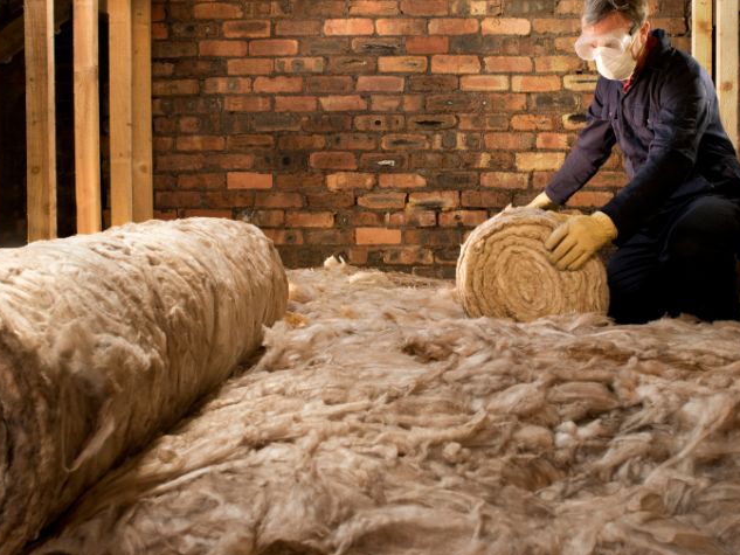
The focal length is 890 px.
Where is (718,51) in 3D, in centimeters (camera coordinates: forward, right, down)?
(366, 146, -94)

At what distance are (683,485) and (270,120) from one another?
3.73 m

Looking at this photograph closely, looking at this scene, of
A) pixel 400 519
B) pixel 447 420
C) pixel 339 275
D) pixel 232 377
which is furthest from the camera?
pixel 339 275

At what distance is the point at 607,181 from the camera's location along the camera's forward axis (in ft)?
14.7

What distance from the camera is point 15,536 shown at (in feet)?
3.66

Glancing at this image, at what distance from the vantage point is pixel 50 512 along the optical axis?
3.83 ft

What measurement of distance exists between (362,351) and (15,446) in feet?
3.41

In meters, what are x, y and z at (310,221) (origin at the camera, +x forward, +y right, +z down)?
(4.68, -0.31, -0.29)

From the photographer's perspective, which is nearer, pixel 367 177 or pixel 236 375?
pixel 236 375

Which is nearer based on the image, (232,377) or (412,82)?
(232,377)

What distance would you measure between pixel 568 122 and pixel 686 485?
11.3 feet

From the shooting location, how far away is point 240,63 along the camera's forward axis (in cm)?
468

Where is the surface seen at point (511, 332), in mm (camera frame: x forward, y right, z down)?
(2209, 353, 137)

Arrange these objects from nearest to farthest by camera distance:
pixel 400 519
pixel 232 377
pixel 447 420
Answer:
1. pixel 400 519
2. pixel 447 420
3. pixel 232 377

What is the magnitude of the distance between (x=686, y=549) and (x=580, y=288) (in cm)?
152

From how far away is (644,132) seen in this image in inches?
116

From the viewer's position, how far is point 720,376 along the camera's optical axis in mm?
1694

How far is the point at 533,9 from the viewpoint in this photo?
4.49 metres

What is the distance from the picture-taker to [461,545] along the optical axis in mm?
1132

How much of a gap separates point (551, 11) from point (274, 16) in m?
1.42

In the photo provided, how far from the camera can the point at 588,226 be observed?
8.31ft

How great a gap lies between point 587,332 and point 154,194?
10.0 ft
